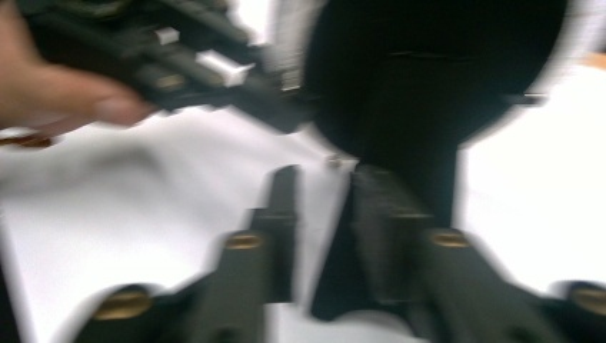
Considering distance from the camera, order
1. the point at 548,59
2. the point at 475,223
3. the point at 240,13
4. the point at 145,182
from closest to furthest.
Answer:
1. the point at 548,59
2. the point at 475,223
3. the point at 145,182
4. the point at 240,13

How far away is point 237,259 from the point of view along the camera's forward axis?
0.067 meters

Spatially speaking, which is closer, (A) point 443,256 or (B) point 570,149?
(A) point 443,256

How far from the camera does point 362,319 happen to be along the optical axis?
6.28 inches

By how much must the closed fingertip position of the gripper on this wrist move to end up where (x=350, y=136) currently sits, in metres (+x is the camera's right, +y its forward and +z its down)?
(0.018, 0.057, -0.028)

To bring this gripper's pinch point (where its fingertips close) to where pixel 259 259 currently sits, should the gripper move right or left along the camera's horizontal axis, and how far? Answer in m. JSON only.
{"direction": "left", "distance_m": 0.018}

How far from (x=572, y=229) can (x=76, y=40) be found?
29.3 cm

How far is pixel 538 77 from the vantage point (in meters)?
0.135

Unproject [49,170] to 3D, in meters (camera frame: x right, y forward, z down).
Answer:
(-0.193, 0.235, -0.001)

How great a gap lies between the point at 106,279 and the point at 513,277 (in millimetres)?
231

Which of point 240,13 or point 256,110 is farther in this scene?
point 240,13

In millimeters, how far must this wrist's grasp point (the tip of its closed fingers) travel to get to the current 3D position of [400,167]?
60

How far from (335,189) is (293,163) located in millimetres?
39

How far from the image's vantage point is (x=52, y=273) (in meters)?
0.178

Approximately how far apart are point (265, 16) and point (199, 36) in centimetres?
30.4

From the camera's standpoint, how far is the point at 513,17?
0.403 ft

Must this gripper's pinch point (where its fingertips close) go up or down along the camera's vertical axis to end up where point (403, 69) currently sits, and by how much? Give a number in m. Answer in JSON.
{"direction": "up", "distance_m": 0.055}

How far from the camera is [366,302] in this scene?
0.158 metres

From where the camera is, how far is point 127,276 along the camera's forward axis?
0.176 meters

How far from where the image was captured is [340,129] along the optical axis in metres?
0.169

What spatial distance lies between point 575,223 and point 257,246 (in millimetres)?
224

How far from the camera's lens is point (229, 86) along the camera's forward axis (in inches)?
5.94

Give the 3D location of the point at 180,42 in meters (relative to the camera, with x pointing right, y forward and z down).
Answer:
(-0.067, 0.171, -0.072)

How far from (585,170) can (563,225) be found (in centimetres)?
6.3

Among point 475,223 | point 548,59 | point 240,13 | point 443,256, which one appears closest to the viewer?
point 443,256

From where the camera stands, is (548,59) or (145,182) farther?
(145,182)

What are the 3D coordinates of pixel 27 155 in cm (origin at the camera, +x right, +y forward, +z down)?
(-22.1, 24.8, -1.4)
